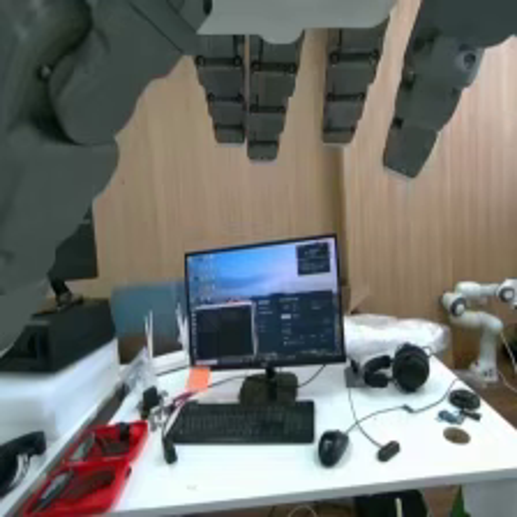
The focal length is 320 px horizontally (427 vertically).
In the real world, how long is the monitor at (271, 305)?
Somewhere around 52.1 cm.

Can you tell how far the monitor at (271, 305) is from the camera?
The depth is 107.9 cm.

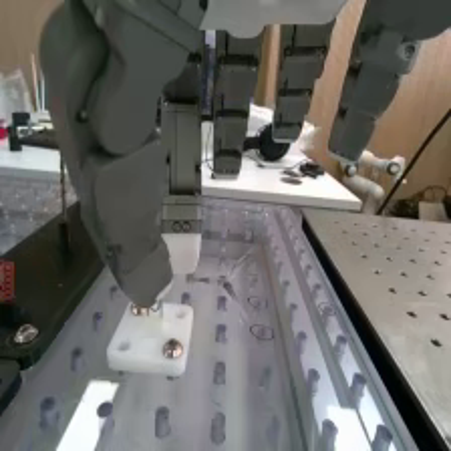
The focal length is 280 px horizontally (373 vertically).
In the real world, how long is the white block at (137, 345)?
Somewhere around 3.9 cm.

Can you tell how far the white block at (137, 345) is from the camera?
The depth is 14.1 cm.

